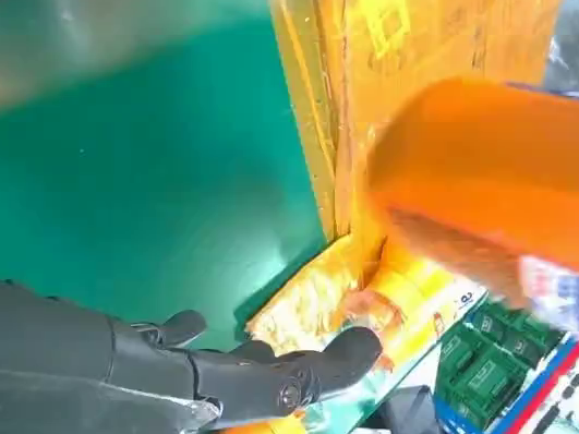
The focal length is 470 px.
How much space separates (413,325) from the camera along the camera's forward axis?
45.9cm

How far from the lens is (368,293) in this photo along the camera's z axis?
17.26 inches

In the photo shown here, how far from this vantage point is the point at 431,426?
88.4 cm

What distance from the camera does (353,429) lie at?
741 millimetres

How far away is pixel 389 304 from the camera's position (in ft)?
1.390

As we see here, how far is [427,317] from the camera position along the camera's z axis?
19.00 inches

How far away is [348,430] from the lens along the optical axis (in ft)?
2.383

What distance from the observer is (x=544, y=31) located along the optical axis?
0.503m
